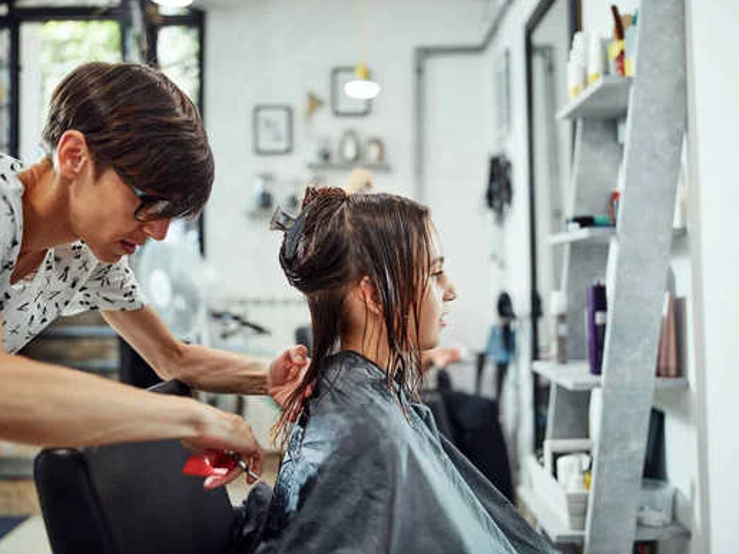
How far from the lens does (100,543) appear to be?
0.94 metres

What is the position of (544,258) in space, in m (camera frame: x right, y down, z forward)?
(0.91, -0.10, 3.75)

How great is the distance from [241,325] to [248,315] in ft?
0.72

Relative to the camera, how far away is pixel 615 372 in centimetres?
194

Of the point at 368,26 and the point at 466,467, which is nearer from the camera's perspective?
the point at 466,467

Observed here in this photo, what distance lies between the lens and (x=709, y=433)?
1920 mm

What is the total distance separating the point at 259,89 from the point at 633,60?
3.94 metres

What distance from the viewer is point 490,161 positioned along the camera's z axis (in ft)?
15.5

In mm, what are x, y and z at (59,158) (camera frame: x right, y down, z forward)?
(-479, -184, 1130)

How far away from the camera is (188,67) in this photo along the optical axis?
18.4 feet

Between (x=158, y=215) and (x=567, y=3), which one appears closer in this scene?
(x=158, y=215)

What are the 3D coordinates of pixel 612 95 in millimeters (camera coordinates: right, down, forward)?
(693, -520, 2064)

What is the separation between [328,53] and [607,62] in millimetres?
3553

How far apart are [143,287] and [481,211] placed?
2.54m

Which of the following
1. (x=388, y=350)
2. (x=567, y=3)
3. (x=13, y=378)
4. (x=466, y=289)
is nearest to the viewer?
(x=13, y=378)

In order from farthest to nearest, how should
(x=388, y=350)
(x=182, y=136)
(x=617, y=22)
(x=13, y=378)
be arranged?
(x=617, y=22) > (x=388, y=350) > (x=182, y=136) > (x=13, y=378)

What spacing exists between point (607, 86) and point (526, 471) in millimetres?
1563

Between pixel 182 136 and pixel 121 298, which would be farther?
pixel 121 298

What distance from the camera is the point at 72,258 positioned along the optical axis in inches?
56.4

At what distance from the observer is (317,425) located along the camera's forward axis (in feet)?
4.01

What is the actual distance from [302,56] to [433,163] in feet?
4.16

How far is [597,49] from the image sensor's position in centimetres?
214

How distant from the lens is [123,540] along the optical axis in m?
0.98
